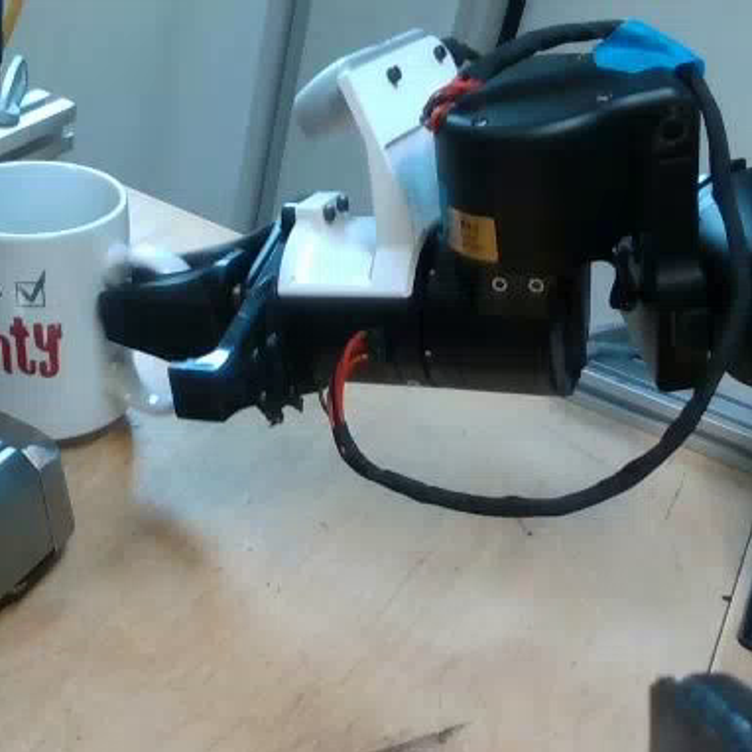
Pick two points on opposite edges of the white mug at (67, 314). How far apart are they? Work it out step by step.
Real span ~ 11.9 cm
Edges: (44, 162), (86, 432)
Apparent span = sqrt((86 - 44)**2 + (432 - 162)**2) = 273 px
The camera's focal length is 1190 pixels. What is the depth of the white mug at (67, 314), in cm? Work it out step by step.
Depth = focal length * real span / apparent span = 1190 * 11.9 / 273 = 51.9 cm
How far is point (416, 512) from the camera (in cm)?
53.7
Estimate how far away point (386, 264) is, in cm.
40.0
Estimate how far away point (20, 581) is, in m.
0.448
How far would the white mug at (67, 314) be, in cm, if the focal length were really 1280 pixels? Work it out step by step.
Depth = focal length * real span / apparent span = 1280 * 11.9 / 273 = 55.8 cm
